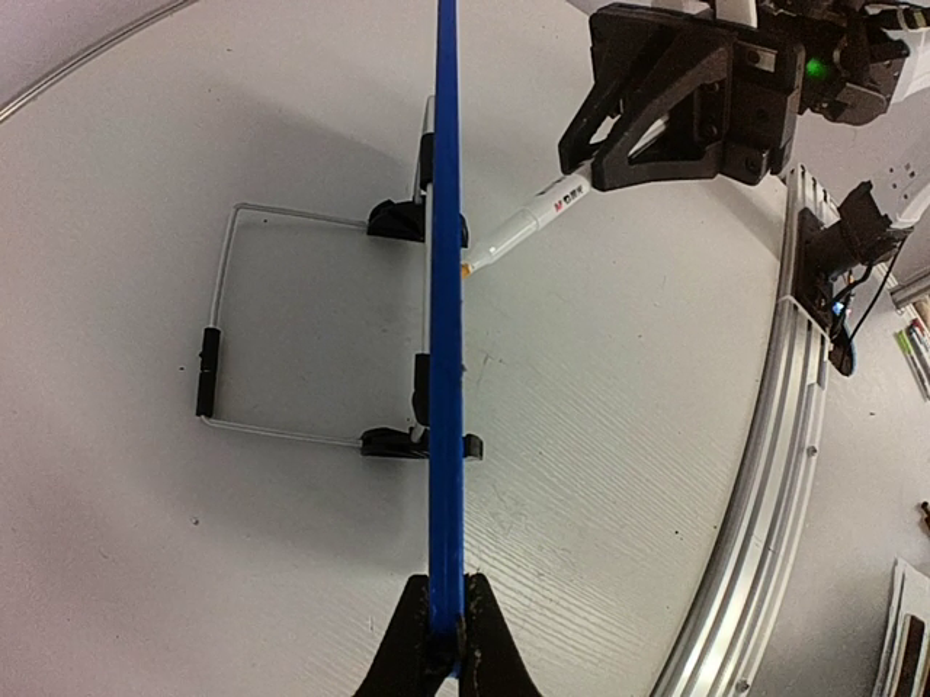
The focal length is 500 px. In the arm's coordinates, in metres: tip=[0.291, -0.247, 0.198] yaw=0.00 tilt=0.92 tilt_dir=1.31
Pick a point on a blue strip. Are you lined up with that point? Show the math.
Blue strip: at (446, 478)
Where the gripper would land if lowered vertically: (347, 563)
Error right in the picture: about -0.008 m (measured in the arm's xy plane; from this camera angle, the point appears right of the landing spot)
Error up in the picture: about 0.021 m
Picture right, in the arm's axes = (cos(yaw), sin(yaw)) = (cos(0.00), sin(0.00)) = (1.000, 0.000)
Picture up, in the arm's axes = (-sin(yaw), cos(yaw)) = (0.000, 1.000)
Move = error right * picture right + error up * picture up = -0.008 * (1.000, 0.000) + 0.021 * (0.000, 1.000) = (-0.008, 0.021) m
Target = tip + move = (0.291, -0.247) + (-0.008, 0.021) = (0.283, -0.226) m
Distance to move = sqrt((-0.008)^2 + 0.021^2) = 0.022 m
Lined up (within 0.02 m)? 0.022 >= 0.02, so no
